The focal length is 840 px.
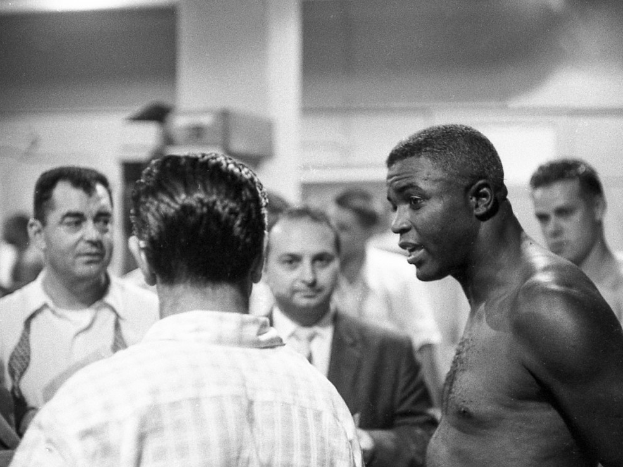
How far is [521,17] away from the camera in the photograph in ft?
19.1

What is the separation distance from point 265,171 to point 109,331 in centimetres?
251

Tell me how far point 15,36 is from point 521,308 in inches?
246

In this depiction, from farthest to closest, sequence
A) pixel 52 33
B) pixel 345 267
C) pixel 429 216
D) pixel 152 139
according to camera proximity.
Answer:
pixel 52 33, pixel 152 139, pixel 345 267, pixel 429 216

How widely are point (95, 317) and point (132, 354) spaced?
130 cm

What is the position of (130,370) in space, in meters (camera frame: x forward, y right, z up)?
(1.10, -0.24, -0.18)

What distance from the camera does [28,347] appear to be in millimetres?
2259

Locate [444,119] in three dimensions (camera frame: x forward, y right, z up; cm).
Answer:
(439, 70, 59)

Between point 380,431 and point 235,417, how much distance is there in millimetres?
1139

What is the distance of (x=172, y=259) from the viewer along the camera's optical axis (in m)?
1.18

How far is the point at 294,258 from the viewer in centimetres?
249

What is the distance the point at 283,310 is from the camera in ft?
8.07

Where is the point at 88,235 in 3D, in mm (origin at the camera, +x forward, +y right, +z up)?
(2293, -606, -4)

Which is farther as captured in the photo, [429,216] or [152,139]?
[152,139]

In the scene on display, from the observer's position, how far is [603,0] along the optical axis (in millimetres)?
4603

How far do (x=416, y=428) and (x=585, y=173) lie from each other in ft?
3.45

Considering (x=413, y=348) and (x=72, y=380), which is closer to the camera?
(x=72, y=380)

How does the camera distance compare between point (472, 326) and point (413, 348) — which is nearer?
point (472, 326)

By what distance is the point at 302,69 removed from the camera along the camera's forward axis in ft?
20.2

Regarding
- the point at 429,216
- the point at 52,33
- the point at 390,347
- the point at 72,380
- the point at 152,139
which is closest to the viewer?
the point at 72,380

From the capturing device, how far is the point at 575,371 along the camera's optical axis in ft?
4.68

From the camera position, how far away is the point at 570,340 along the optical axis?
4.68ft

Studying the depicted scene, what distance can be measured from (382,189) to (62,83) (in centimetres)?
291
